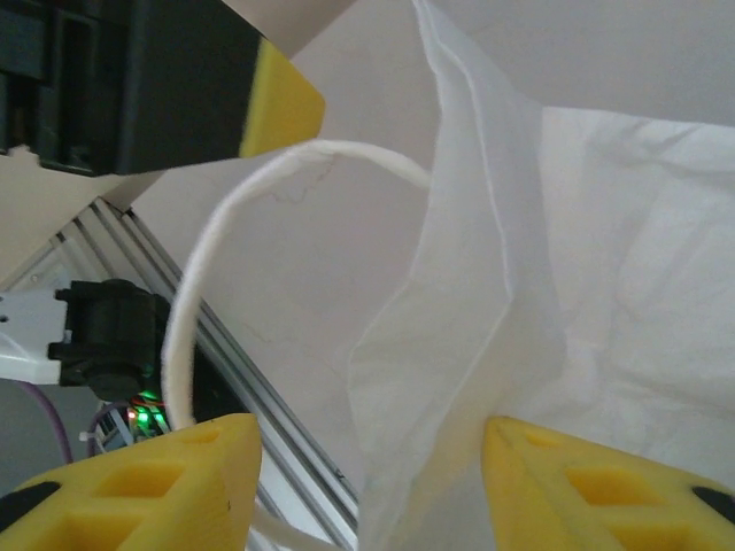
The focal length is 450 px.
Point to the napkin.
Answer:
(597, 253)

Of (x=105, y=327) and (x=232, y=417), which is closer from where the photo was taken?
(x=232, y=417)

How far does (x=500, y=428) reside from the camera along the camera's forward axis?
0.08 metres

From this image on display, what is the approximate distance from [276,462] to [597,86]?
0.50m

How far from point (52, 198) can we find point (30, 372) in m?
0.36

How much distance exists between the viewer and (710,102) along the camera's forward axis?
0.43 meters

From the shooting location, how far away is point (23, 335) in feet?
1.05

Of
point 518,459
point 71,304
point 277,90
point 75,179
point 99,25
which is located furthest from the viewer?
point 75,179

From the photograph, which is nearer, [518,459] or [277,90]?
[518,459]

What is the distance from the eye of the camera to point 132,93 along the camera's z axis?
12.2 cm

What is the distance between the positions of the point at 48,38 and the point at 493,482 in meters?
0.15

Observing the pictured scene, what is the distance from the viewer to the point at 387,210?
48.4 centimetres

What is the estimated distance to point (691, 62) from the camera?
455 mm

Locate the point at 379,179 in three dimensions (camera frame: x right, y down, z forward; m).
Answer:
(0.016, -0.107, 0.504)

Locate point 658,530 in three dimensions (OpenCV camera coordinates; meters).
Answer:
(0.038, 0.033, 0.058)

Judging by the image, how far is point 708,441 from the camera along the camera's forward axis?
313 millimetres

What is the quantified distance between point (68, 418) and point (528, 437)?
561 millimetres

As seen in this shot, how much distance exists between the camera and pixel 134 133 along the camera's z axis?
4.95 inches
